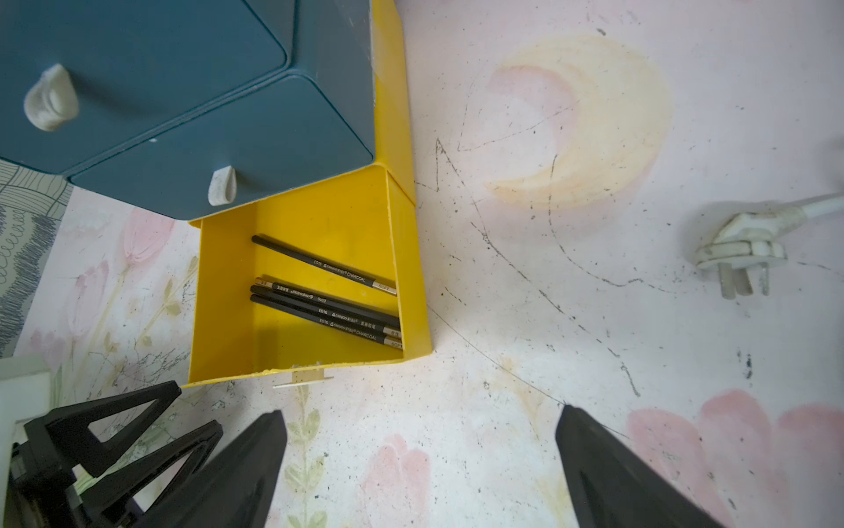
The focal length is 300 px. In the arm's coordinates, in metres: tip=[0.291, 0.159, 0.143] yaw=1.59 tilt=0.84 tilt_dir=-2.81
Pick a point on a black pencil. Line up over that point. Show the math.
Black pencil: pixel (361, 332)
Going straight down, the gripper lands at: (480, 393)
Gap right in the image ≈ -0.095 m
Gap up in the image ≈ 0.042 m
Image right, in the arm's axes = (cos(yaw), sin(yaw)) = (cos(1.59), sin(1.59)) = (-0.019, 1.000)
Image up, in the arm's axes = (-sin(yaw), cos(yaw)) = (-1.000, -0.019)
Move = gap right × image right + gap up × image up = -0.095 × (-0.019, 1.000) + 0.042 × (-1.000, -0.019) = (-0.040, -0.096) m
New position = tip + move = (0.291, 0.159) + (-0.040, -0.096) = (0.251, 0.063) m
Length of the move = √((-0.040)² + (-0.096)²) = 0.104 m
Lined up to begin with (within 0.02 m)? 0.104 ≥ 0.02, so no
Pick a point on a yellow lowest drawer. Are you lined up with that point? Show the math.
Yellow lowest drawer: pixel (347, 218)
Going straight down, the gripper lands at: (480, 393)
Gap right in the image ≈ -0.115 m
Gap up in the image ≈ 0.141 m
Image right, in the arm's axes = (cos(yaw), sin(yaw)) = (cos(1.59), sin(1.59)) = (-0.019, 1.000)
Image up, in the arm's axes = (-sin(yaw), cos(yaw)) = (-1.000, -0.019)
Move = gap right × image right + gap up × image up = -0.115 × (-0.019, 1.000) + 0.141 × (-1.000, -0.019) = (-0.139, -0.118) m
New position = tip + move = (0.291, 0.159) + (-0.139, -0.118) = (0.152, 0.041) m
Length of the move = √((-0.139)² + (-0.118)²) = 0.182 m
Lined up (within 0.02 m)? 0.182 ≥ 0.02, so no
